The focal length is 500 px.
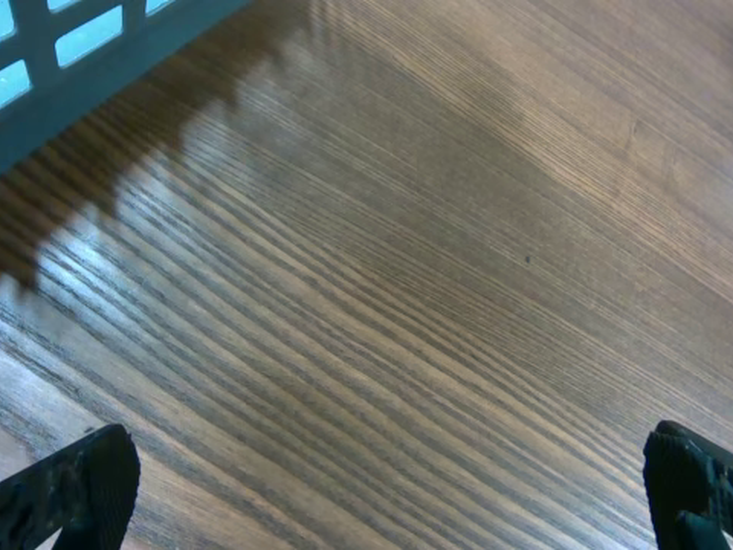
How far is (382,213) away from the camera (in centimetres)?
23.5

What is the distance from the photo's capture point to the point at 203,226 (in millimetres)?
205

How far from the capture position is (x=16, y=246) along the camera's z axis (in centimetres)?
18.1

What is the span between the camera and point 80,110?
20.0cm

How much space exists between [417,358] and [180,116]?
14.8 centimetres

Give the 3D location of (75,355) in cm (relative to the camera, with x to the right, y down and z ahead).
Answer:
(-9.9, 2.7, 17.3)

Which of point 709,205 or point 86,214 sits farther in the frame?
point 709,205

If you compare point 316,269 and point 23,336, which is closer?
point 23,336

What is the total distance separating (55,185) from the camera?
193 mm

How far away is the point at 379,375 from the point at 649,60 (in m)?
0.343

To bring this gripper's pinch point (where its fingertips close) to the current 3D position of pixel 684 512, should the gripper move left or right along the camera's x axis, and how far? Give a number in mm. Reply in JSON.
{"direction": "right", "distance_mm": 47}

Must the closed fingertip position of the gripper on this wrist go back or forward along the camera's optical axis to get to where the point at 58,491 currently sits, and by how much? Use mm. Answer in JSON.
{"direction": "back", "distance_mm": 21}

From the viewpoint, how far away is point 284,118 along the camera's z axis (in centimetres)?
23.8

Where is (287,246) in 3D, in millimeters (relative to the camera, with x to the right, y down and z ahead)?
(-33, -12, 213)

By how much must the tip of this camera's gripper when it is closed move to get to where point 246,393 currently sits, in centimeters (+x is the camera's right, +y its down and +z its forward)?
(-4.8, 1.0, 9.0)

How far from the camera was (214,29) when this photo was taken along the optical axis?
9.66 inches

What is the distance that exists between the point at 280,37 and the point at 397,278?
0.462 ft

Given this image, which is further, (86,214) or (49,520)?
(86,214)

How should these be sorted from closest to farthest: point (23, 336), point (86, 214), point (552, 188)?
point (23, 336) → point (86, 214) → point (552, 188)

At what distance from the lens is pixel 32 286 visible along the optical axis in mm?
178

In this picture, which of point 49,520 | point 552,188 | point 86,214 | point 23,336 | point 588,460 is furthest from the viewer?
point 552,188

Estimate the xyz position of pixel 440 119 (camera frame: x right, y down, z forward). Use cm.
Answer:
(4.1, -8.5, 27.1)

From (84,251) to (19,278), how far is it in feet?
0.072

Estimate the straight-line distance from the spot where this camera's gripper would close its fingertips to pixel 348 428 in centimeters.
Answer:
10.1

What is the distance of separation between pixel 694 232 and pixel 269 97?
0.895 feet

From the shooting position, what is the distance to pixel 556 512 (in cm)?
20.5

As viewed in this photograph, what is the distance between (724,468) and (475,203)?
195 millimetres
